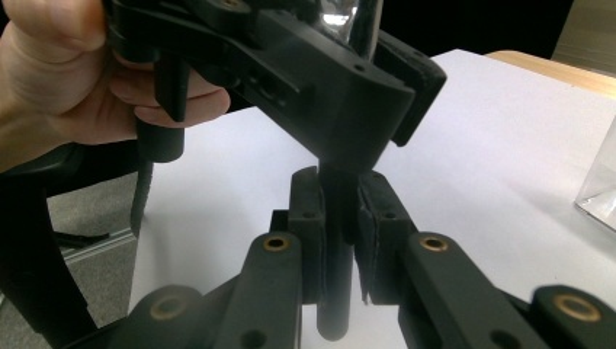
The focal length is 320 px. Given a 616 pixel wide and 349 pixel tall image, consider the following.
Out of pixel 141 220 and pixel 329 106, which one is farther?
pixel 141 220

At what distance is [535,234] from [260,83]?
0.761ft

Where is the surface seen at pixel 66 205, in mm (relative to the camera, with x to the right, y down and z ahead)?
(-1224, 163, 1586)

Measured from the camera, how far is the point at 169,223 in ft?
0.955

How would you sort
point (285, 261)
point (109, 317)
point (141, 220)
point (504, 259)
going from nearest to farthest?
point (285, 261) → point (504, 259) → point (141, 220) → point (109, 317)

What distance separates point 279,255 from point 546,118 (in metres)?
0.372

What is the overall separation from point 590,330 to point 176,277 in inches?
9.71

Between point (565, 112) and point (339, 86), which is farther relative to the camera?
point (565, 112)

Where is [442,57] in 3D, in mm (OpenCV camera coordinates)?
(214, -184, 498)

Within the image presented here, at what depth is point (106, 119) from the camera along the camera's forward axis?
189mm

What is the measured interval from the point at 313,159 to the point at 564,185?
0.217 meters

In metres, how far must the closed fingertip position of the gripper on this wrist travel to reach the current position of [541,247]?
0.183

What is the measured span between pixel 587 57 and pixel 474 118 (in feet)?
4.456

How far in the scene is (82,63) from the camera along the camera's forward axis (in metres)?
0.148

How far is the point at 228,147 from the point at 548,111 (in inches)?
14.06

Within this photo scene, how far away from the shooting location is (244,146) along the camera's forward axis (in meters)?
0.379

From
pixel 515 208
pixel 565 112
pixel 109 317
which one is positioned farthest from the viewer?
pixel 109 317

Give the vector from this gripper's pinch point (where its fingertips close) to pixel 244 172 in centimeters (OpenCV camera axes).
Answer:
(-7.6, -0.8, 22.4)

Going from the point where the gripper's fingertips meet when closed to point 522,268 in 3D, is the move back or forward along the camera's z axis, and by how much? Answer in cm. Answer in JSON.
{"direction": "forward", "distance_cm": 8.9}

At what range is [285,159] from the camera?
0.343m

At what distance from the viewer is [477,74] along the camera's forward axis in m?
0.429

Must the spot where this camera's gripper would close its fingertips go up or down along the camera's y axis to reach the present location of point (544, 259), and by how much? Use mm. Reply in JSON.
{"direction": "down", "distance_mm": 49}

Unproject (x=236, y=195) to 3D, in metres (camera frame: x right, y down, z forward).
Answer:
(-0.070, 0.021, 0.308)

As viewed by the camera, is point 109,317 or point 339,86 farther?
point 109,317

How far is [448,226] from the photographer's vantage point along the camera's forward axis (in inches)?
9.35

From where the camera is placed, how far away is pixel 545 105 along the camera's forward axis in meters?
0.344

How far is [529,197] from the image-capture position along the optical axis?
246 mm
